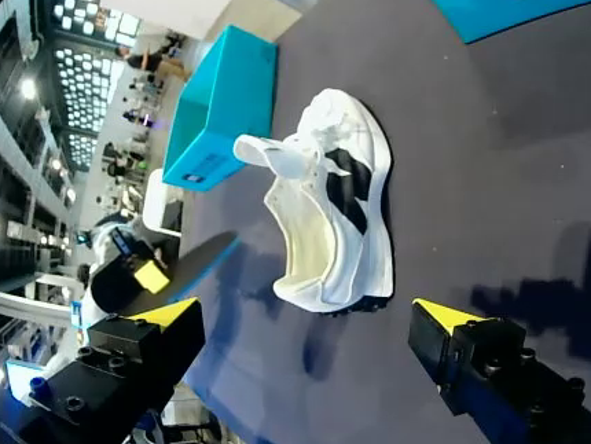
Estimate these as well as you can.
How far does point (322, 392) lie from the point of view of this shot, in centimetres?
About 36.4 cm from the camera.
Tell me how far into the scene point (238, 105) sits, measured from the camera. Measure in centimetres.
53.0 cm or so.
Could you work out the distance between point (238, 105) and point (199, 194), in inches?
I'd say 16.6 in.
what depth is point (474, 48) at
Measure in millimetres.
Point (474, 48) sits about 238 mm away.
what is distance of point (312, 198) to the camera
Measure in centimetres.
I'd say 27.2 cm.
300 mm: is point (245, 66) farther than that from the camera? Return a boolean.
True
